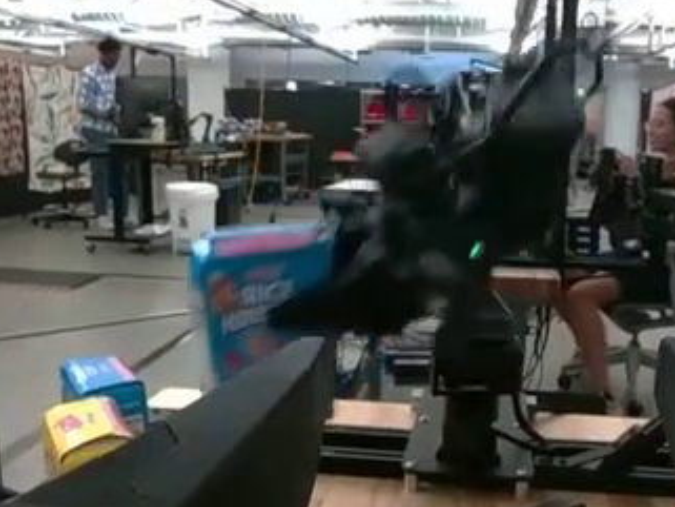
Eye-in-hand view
Question: Depth check: which is nearer the camera, the point at <312, 173> or the point at <215, 276>?
Answer: That would be the point at <215, 276>.

Question: Determine whether the point at <469, 426> is positioned farther from the camera than the point at <261, 457>.
Answer: Yes

Question: Say the depth of the point at <1, 463>.
Answer: 2.420 meters, roughly.

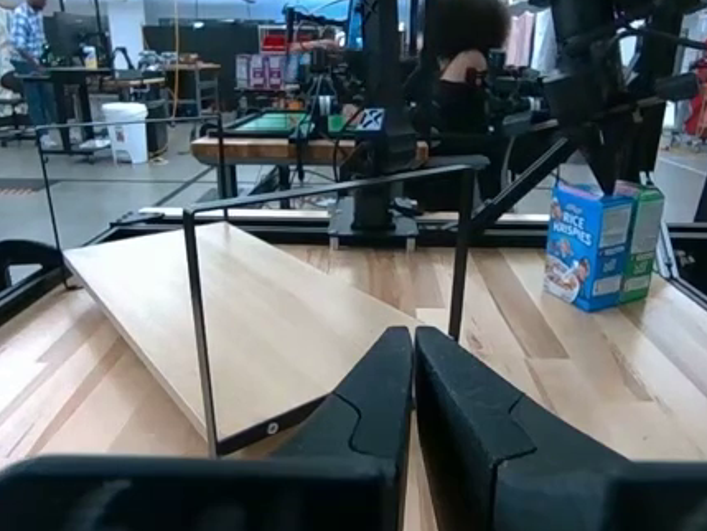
Question: Depth check: which is nearer the camera, the point at <140, 383> or the point at <277, 421>?
Answer: That would be the point at <277, 421>.

Question: Determine whether the point at <140, 136> is positioned farther from the camera than the point at <556, 42>.
Answer: Yes

Question: Say the depth of the point at <473, 385>.
Answer: 0.077 meters, roughly.

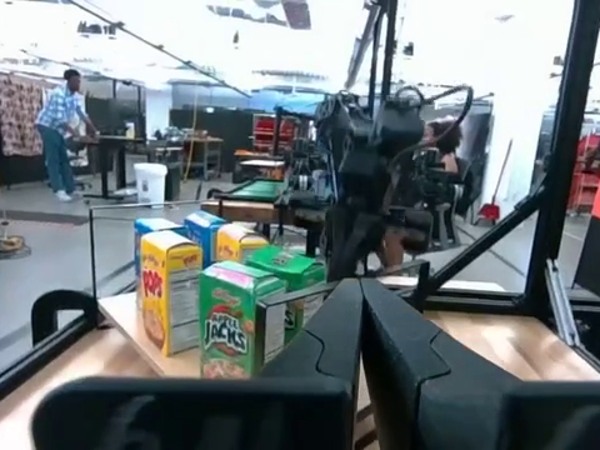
Question: Depth check: which is nearer the camera, the point at <88, 161> or the point at <240, 320>?
Answer: That would be the point at <240, 320>.

Question: Determine whether the point at <355, 323> is positioned farther from the camera than the point at <54, 313>.
Answer: No

Question: Say the depth of the point at <505, 201>.
Answer: 4.952 meters, roughly.

